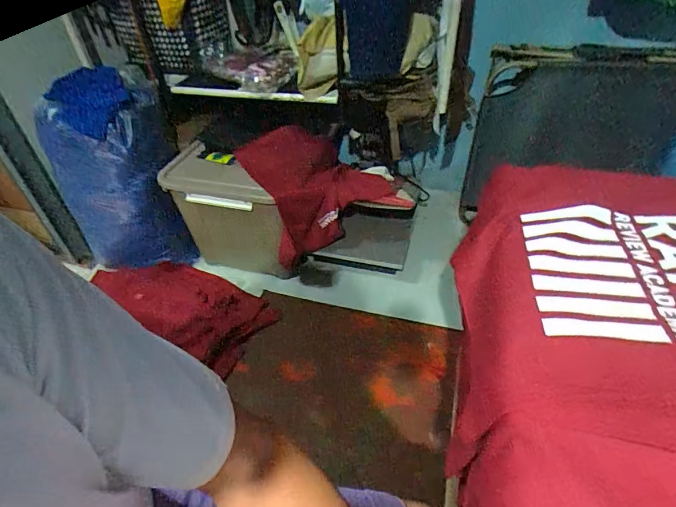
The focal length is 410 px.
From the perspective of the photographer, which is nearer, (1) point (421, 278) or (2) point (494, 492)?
(2) point (494, 492)

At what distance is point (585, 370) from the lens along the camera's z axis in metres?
0.44

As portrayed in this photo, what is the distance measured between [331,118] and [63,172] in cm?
89.3

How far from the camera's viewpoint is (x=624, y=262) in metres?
0.55

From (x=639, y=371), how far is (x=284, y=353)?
3.391 ft

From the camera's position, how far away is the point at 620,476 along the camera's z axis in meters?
0.36

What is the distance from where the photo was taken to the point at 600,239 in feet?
1.91

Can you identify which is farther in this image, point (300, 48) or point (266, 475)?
point (300, 48)

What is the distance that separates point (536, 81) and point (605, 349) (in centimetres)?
128.0

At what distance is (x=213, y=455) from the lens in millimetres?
293

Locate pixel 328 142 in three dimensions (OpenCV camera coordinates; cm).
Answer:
(-3.4, -41.2, 153.0)

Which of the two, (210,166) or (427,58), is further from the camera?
(210,166)

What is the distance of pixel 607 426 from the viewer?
15.37 inches

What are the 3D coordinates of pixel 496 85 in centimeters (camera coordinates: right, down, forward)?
(55.3, -58.6, 144.2)

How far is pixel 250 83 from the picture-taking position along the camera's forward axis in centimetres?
136.3

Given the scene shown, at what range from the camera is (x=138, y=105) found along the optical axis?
1.33 metres

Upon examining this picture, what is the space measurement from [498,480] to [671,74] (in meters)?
1.57

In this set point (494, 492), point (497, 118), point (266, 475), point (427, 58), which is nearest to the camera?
point (266, 475)

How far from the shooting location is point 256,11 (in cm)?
117.8

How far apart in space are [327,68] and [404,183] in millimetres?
428

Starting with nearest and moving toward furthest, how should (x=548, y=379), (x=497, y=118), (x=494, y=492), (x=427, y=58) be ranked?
(x=494, y=492), (x=548, y=379), (x=427, y=58), (x=497, y=118)

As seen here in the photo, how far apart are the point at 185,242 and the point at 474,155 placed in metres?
1.22

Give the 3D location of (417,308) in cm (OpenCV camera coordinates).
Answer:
(30.0, 20.6, 155.7)
